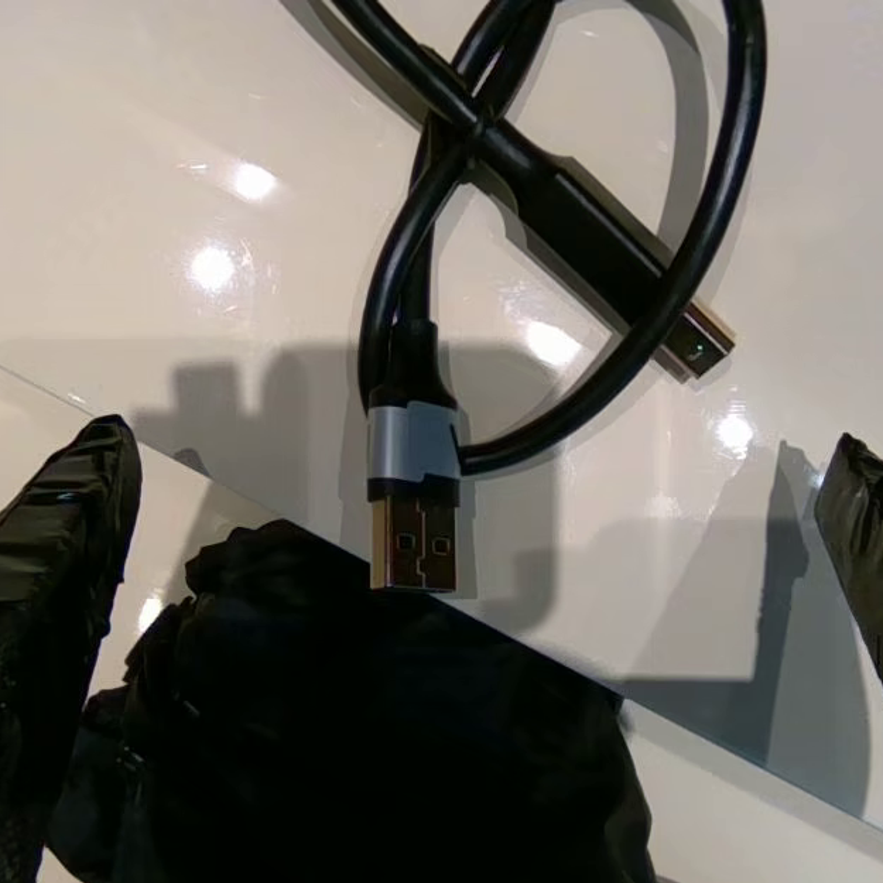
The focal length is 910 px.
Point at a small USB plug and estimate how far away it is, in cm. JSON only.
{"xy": [411, 489], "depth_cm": 11.8}
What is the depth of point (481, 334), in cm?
13.1
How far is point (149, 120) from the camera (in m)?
0.131
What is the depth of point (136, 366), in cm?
13.3
